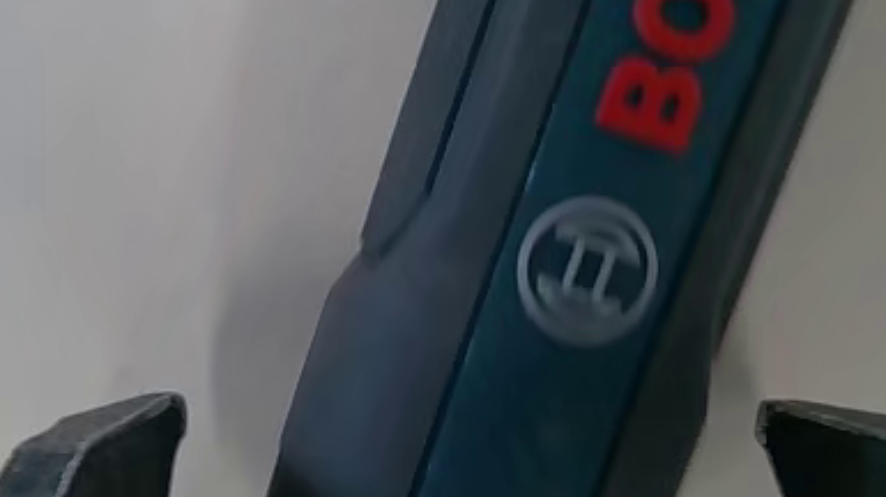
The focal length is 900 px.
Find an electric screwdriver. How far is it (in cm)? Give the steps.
Pixel: (495, 417)
Edges: (371, 203), (722, 331)
Apparent size = sqrt((722 - 371)**2 + (331 - 203)**2) = 374 px
Physical size ~ 3.4 cm
Depth = focal length * physical size / apparent size = 900 * 3.4 / 374 = 8.2 cm
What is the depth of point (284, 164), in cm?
10.4
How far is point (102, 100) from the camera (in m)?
0.104
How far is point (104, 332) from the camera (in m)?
0.109
